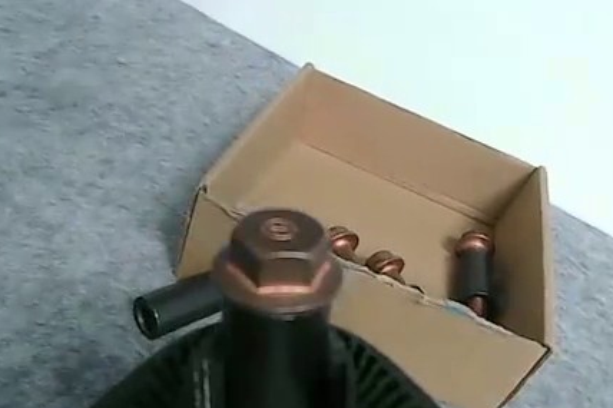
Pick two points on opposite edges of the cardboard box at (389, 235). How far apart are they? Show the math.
True size ≈ 15.1 cm
Edges: (222, 156), (552, 313)
Size in the image = sqrt((552 - 222)^2 + (313 - 156)^2) = 365 px
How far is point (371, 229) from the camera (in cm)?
35.5
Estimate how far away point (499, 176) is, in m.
0.377
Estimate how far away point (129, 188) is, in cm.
31.9
